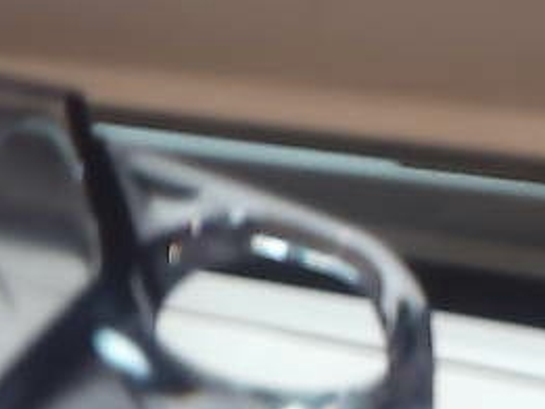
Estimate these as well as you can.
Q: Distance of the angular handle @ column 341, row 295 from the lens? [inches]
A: It's roughly 8.9 in from the lens.
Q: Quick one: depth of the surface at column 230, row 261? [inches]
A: 9.7 in.
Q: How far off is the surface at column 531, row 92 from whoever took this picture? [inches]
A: Roughly 10.6 in.
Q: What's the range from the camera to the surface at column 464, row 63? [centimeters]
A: Looks like 27.4 cm.
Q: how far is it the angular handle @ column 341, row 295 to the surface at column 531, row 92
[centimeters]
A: They're about 9.1 cm apart.
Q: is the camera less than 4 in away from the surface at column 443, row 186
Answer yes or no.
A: No
